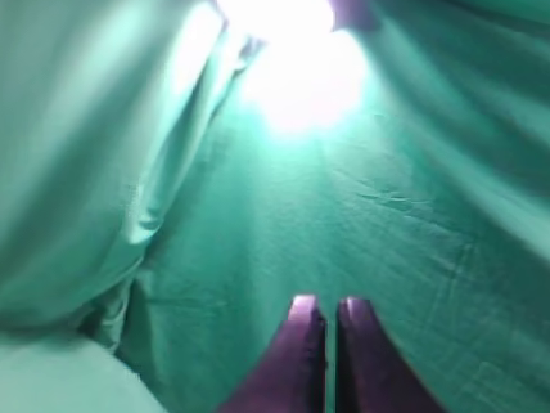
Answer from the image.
Operator: The spot at pixel x=216, y=89: how much farther than the spot at pixel x=545, y=243 (cm)?
Robot: 35.4
Operator: Ranking the spot at pixel x=528, y=198 and the spot at pixel x=152, y=66 by distance from the camera, which comes out farther?
Robot: spot at pixel x=152, y=66
Operator: How far from the camera would you say the spot at pixel x=504, y=84 is (cm)?
Robot: 71.6
Operator: what is distance of the spot at pixel x=524, y=221 to the camera
(Unit: cm)
Robot: 68.5
Operator: In three-dimensional space, how far apart are the spot at pixel x=545, y=243 and the spot at pixel x=504, y=84 (cm)?
Robot: 19.2
Operator: Let me know the depth of the spot at pixel x=384, y=152. (Unit: cm)
Robot: 84.2
